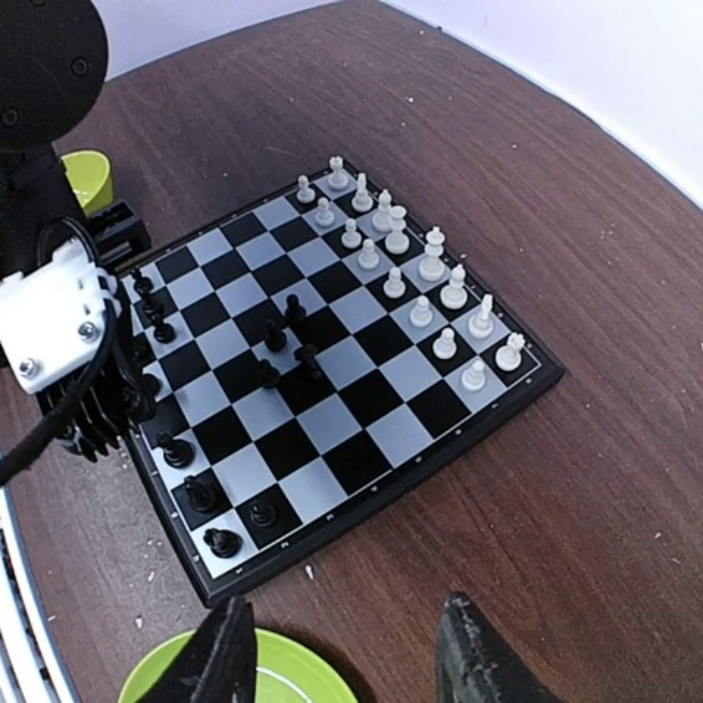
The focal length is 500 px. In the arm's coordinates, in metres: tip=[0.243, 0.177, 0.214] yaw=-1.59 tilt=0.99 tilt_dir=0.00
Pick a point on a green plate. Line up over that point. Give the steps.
Green plate: at (293, 677)
Spot straight below the gripper: (354, 630)
Gap right in the picture ≈ -0.034 m
Gap up in the picture ≈ -0.029 m
Picture right, in the arm's axes = (cos(yaw), sin(yaw)) = (cos(-1.59), sin(-1.59)) = (-0.019, -1.000)
Picture up, in the arm's axes = (-sin(yaw), cos(yaw)) = (1.000, -0.019)
Move = gap right × picture right + gap up × picture up = -0.034 × (-0.019, -1.000) + (-0.029) × (1.000, -0.019) = (-0.028, 0.035) m
New position = tip + move = (0.243, 0.177) + (-0.028, 0.035) = (0.215, 0.212) m
Distance to move = √((-0.028)² + 0.035²) = 0.045 m
Lined up already (within 0.02 m)? 0.045 ≥ 0.02, so no
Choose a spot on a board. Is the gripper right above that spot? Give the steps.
Board: at (330, 449)
Spot straight below the gripper: (354, 630)
Gap right in the picture ≈ -0.012 m
Gap up in the picture ≈ 0.112 m
Picture right, in the arm's axes = (cos(yaw), sin(yaw)) = (cos(-1.59), sin(-1.59)) = (-0.019, -1.000)
Picture up, in the arm's axes = (-sin(yaw), cos(yaw)) = (1.000, -0.019)
Move = gap right × picture right + gap up × picture up = -0.012 × (-0.019, -1.000) + 0.112 × (1.000, -0.019) = (0.112, 0.010) m
New position = tip + move = (0.243, 0.177) + (0.112, 0.010) = (0.355, 0.187) m
Distance to move = √(0.112² + 0.010²) = 0.112 m
Lined up (within 0.02 m)? 0.112 ≥ 0.02, so no
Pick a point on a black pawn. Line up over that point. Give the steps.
Black pawn: at (225, 543)
Spot straight below the gripper: (354, 630)
Gap right in the picture ≈ -0.073 m
Gap up in the picture ≈ 0.050 m
Picture right, in the arm's axes = (cos(yaw), sin(yaw)) = (cos(-1.59), sin(-1.59)) = (-0.019, -1.000)
Picture up, in the arm's axes = (-sin(yaw), cos(yaw)) = (1.000, -0.019)
Move = gap right × picture right + gap up × picture up = -0.073 × (-0.019, -1.000) + 0.050 × (1.000, -0.019) = (0.051, 0.072) m
New position = tip + move = (0.243, 0.177) + (0.051, 0.072) = (0.294, 0.249) m
Distance to move = √(0.051² + 0.072²) = 0.088 m
Lined up already (within 0.02 m)? 0.088 ≥ 0.02, so no
